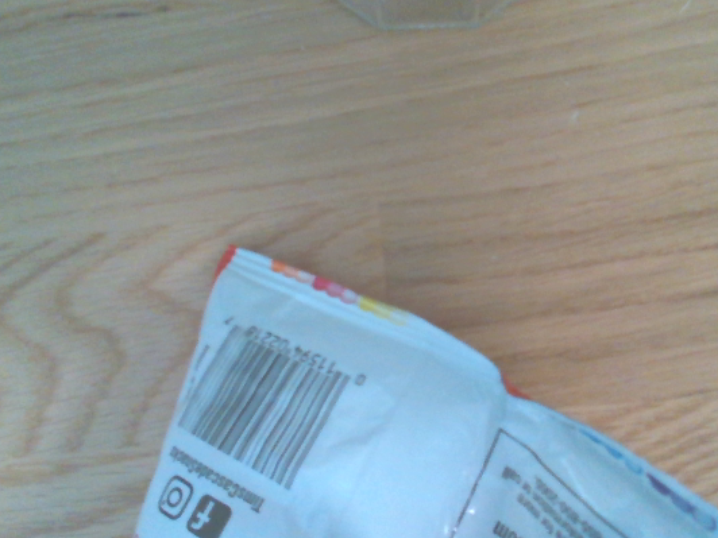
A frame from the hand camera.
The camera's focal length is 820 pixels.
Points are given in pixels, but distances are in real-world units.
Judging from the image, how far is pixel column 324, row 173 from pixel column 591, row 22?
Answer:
2.8 inches
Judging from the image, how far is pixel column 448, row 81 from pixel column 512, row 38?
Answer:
0.7 inches
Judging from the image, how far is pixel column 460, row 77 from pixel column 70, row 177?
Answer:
3.7 inches
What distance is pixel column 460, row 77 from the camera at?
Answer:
7.4 inches
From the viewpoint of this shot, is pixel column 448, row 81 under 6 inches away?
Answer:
no
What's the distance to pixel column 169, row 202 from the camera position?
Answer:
7.6 inches
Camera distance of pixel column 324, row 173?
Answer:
7.5 inches
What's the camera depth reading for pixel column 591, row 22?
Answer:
7.3 inches
